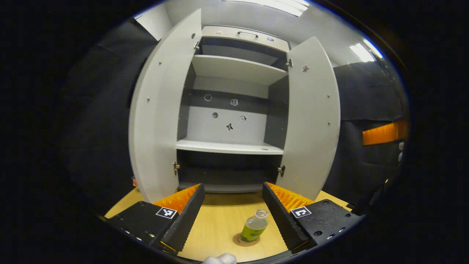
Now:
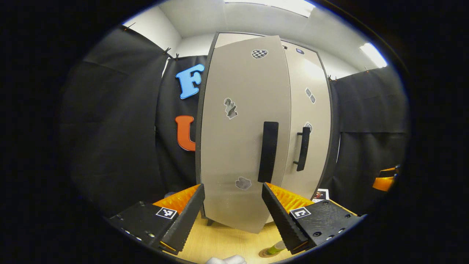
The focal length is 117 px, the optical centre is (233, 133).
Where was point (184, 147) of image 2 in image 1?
hidden
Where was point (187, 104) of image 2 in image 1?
hidden
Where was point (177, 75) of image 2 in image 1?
hidden
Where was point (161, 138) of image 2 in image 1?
hidden
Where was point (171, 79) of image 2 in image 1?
hidden
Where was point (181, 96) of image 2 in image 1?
hidden
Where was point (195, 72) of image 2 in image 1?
hidden
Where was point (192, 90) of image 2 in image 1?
hidden
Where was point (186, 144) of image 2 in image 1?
hidden
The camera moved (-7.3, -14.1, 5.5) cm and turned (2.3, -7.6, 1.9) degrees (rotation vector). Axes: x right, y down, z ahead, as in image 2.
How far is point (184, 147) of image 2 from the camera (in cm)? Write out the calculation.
In image 1: hidden, so can't triangulate
Depth ≈ 90.9 cm
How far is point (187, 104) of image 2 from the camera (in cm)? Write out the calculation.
In image 1: hidden, so can't triangulate
Depth ≈ 89.8 cm
